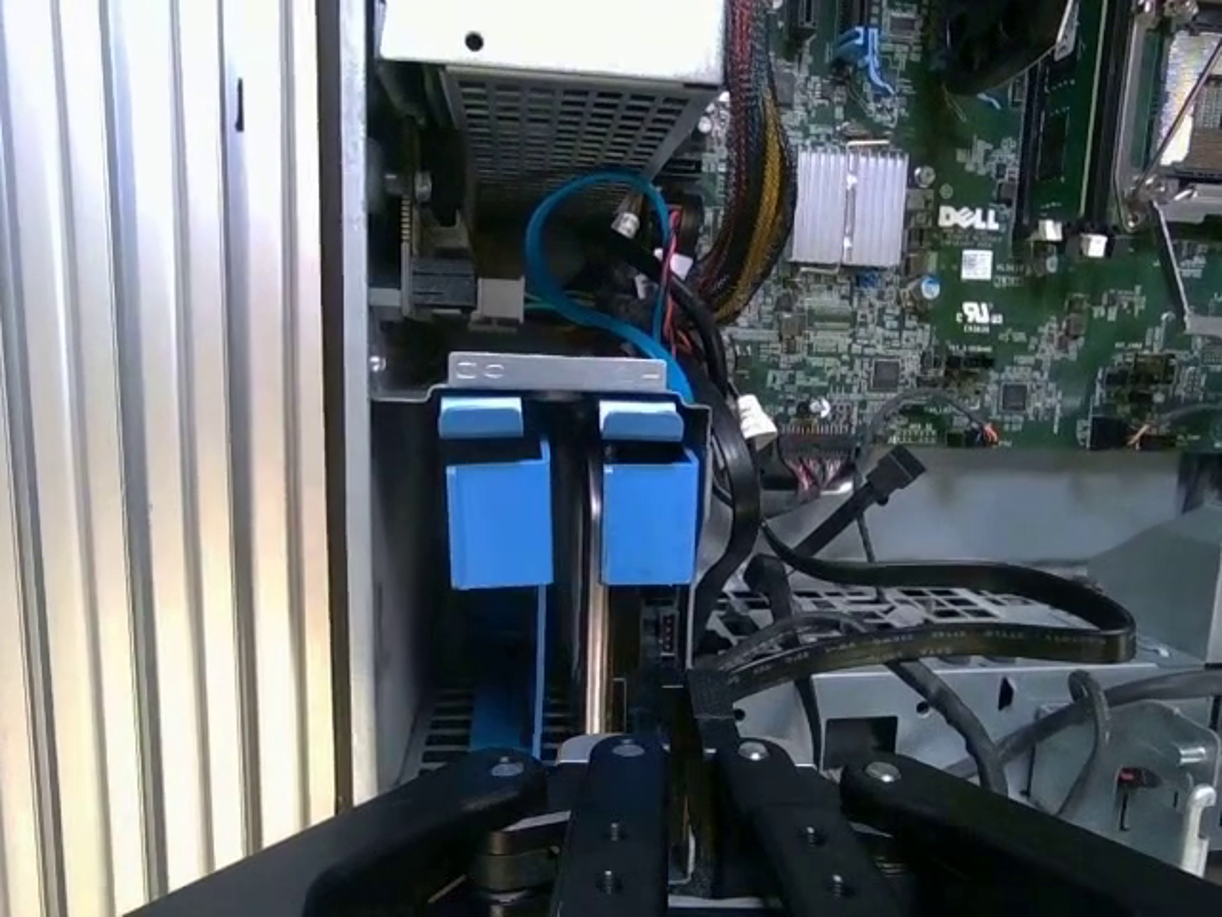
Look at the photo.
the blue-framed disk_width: 0.021 meters
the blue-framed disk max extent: 0.038 meters
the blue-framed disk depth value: 0.157 meters
